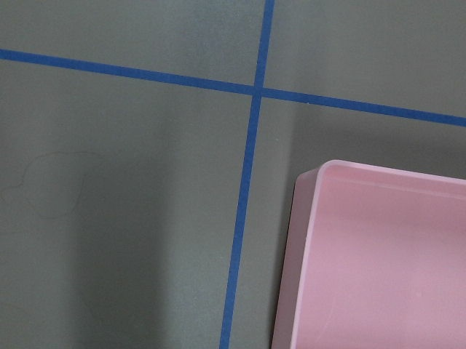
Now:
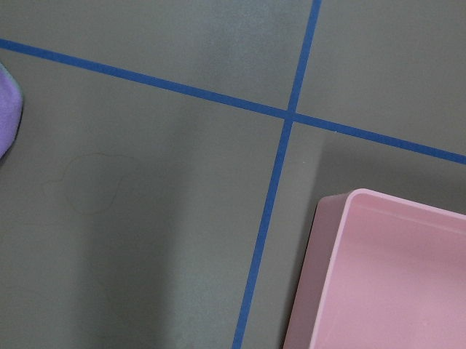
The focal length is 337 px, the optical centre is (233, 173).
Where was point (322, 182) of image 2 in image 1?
[299, 158]
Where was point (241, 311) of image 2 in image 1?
[226, 301]
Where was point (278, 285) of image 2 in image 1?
[262, 270]
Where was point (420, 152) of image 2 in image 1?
[399, 116]
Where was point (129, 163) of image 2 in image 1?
[92, 158]
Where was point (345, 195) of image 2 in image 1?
[317, 168]
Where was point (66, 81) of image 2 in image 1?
[14, 77]
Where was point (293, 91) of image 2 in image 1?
[258, 65]
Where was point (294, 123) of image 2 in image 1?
[263, 98]
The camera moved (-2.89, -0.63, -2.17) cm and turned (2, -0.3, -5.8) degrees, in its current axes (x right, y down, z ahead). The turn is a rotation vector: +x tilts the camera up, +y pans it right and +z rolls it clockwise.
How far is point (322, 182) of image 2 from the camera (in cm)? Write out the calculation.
Same point in image 1: (299, 158)
Lens distortion: small
With the camera's turn undone = (299, 158) rotated by (-2, 0.3, 5.8) degrees = (301, 177)
Disparity in x = 301 - 322 = -21 px
Pixels from centre = 301 - 233 = 68 px
Depth = (focal length * move right - pixels from centre * move ahead) / disparity = (337 * (-2.89) - 68 * (-2.17)) / (-21) = (-973.93 - (-147.56)) / (-21) = -826.37 / (-21) = 39.4 cm
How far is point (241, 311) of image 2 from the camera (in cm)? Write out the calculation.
Same point in image 1: (226, 301)
Lens distortion: small
With the camera's turn undone = (226, 301) rotated by (-2, 0.3, 5.8) degrees = (214, 313)
Disparity in x = 214 - 241 = -27 px
Pixels from centre = 214 - 233 = -19 px
Depth = (focal length * move right - pixels from centre * move ahead) / disparity = (337 * (-2.89) - (-19) * (-2.17)) / (-27) = (-973.93 - 41.23) / (-27) = -1015.16 / (-27) = 37.6 cm
